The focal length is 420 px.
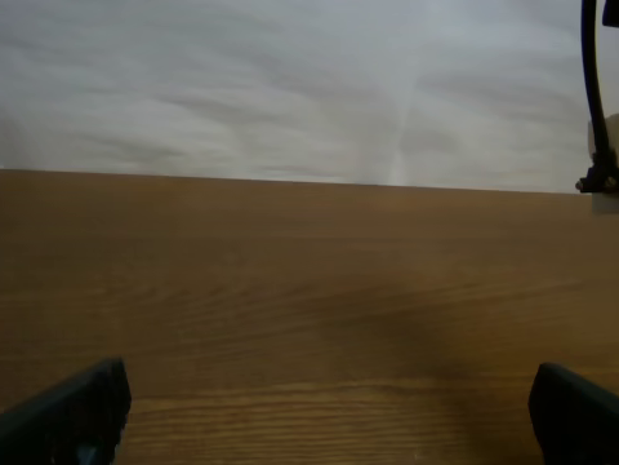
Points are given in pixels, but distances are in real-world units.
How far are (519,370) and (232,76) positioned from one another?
48.2cm

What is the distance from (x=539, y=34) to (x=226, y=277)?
555mm

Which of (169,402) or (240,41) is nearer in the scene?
(169,402)

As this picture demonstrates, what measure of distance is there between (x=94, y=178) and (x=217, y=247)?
0.245 m

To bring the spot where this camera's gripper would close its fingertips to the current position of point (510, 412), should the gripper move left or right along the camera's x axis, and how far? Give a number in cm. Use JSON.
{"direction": "right", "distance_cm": 14.9}

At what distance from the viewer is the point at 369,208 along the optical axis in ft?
1.964

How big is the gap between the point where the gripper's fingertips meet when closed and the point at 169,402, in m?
0.236

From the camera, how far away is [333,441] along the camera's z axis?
0.913 feet

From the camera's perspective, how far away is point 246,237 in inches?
19.44

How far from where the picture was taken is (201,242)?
0.475 meters

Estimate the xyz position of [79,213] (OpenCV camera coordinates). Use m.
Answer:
(-0.272, -0.022, 0.502)

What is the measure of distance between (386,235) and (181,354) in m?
0.299

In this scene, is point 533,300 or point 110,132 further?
point 110,132

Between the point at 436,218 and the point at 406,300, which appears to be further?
the point at 436,218

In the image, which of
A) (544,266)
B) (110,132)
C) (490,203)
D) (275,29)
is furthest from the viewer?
(490,203)

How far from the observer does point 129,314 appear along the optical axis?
1.194 feet

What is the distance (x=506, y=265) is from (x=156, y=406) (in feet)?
1.353

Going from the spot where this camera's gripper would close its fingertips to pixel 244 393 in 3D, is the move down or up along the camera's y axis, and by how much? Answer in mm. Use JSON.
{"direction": "down", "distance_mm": 81}

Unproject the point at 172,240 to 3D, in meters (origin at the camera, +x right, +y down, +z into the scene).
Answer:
(-0.153, 0.009, 0.472)

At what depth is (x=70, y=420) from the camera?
0.265 feet

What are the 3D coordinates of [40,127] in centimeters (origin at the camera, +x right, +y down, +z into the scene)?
(-35.6, -13.9, 56.4)

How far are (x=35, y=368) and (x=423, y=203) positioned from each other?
1.694ft

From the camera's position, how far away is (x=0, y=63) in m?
0.522

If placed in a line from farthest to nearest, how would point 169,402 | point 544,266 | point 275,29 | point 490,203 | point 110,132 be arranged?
1. point 490,203
2. point 110,132
3. point 275,29
4. point 544,266
5. point 169,402

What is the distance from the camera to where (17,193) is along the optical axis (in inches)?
20.72

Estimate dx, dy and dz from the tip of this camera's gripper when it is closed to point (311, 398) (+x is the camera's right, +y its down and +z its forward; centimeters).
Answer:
(-0.2, 8.6, 21.1)

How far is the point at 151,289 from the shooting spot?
0.394 metres
